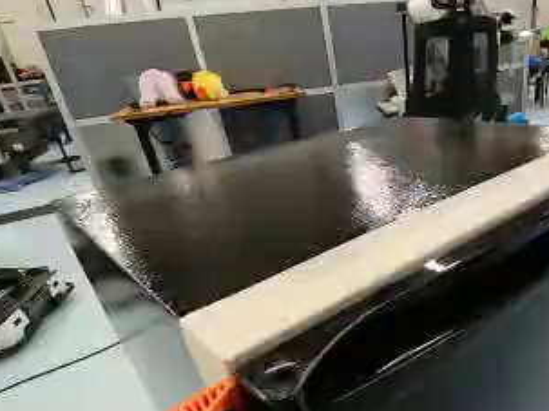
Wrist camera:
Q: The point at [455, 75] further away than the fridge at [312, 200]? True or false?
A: true
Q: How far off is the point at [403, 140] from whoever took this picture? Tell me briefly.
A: 0.46 metres from the camera.
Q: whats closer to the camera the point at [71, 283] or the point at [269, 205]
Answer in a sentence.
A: That's the point at [269, 205].
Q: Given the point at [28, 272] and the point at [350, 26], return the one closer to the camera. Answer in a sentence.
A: The point at [28, 272] is nearer.
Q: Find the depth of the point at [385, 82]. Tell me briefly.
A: Somewhere near 3.30 metres.
